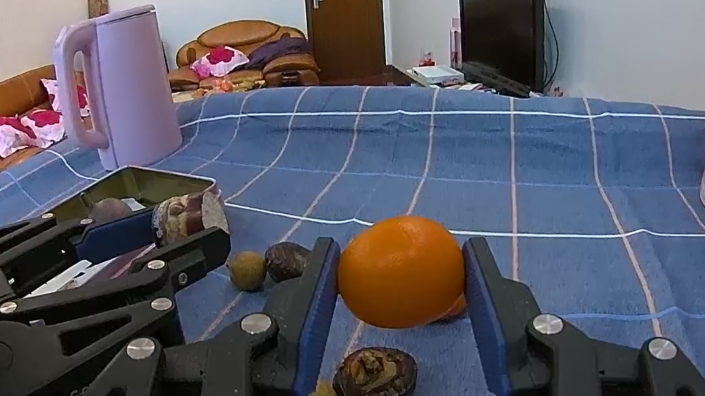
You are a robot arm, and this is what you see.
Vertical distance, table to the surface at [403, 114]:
41 mm
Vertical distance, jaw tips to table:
93 mm
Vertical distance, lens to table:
174 mm
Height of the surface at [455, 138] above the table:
22 mm
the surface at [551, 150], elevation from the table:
17 mm
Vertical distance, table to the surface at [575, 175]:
0 mm
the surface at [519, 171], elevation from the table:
0 mm
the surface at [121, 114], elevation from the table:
73 mm
